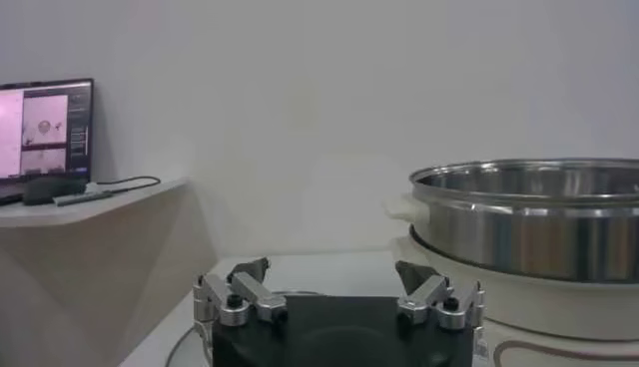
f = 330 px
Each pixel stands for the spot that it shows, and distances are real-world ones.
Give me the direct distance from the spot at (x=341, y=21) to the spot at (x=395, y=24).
117 mm

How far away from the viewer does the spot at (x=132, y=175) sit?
819 mm

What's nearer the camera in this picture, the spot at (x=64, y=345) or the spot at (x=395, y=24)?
The spot at (x=395, y=24)

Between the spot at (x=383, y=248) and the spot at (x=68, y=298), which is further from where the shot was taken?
The spot at (x=68, y=298)

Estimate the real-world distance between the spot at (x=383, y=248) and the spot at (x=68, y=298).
865 mm

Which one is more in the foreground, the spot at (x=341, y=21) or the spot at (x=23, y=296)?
The spot at (x=341, y=21)

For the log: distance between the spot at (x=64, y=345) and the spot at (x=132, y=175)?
550 mm

